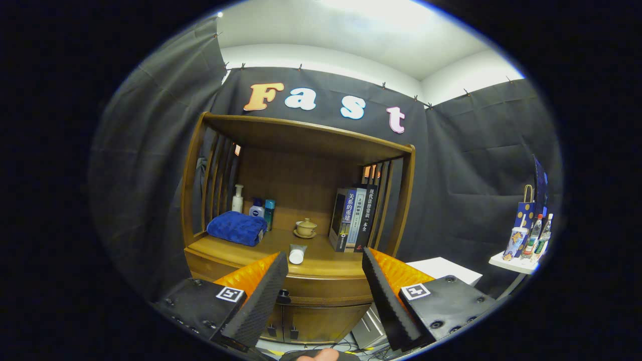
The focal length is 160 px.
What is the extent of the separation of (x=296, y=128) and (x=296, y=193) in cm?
38.7

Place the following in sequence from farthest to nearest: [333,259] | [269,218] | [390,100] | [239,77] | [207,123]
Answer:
[390,100]
[239,77]
[269,218]
[333,259]
[207,123]

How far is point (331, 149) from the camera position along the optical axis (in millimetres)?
523

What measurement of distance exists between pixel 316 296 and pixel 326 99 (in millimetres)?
1599

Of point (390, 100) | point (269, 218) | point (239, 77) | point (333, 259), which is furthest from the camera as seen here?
point (390, 100)

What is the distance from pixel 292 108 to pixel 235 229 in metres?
1.235

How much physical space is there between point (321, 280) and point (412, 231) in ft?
4.104

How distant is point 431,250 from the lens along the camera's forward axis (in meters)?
1.132

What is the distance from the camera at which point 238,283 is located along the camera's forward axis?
7.7 cm

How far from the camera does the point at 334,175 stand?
0.726 metres

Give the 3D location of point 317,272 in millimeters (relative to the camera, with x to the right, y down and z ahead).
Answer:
(-21, 259, 380)

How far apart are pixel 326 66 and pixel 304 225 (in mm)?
1934

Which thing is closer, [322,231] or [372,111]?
[322,231]

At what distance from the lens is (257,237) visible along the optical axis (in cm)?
47.4

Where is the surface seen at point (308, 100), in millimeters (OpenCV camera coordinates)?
(-156, -894, 1276)

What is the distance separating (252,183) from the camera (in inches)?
26.23

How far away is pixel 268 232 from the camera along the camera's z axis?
24.25 inches

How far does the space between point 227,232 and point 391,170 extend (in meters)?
0.570

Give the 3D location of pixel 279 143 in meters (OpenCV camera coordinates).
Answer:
(-0.155, -0.169, 0.521)

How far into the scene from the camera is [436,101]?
4.977 ft

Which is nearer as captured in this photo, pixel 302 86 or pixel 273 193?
pixel 273 193

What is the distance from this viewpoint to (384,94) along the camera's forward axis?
1474 millimetres

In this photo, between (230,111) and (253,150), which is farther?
(230,111)
